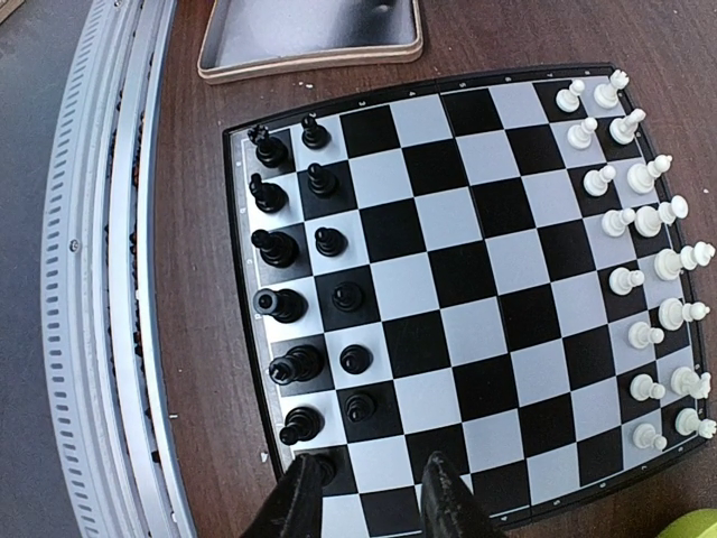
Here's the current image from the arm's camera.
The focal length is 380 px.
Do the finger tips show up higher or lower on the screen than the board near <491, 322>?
lower

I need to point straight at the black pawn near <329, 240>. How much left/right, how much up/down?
left by 2.0 centimetres, up by 2.0 centimetres

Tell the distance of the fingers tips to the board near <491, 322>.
approx. 12.4 centimetres

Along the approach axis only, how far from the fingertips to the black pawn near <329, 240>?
approx. 12.4 centimetres

